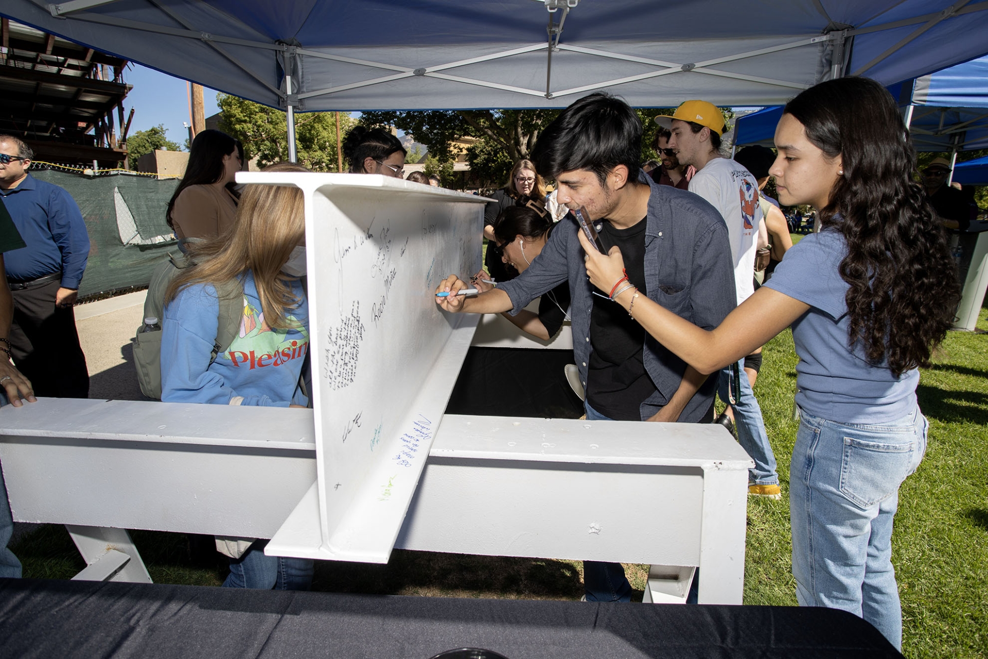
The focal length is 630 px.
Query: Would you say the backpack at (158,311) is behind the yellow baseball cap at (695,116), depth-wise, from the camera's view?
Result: no
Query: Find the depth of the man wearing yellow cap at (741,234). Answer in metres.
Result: 2.7 m
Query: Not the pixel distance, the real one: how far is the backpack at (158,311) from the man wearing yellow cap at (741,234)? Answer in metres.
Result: 2.3 m
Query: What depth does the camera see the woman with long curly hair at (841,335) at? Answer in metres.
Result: 1.4 m
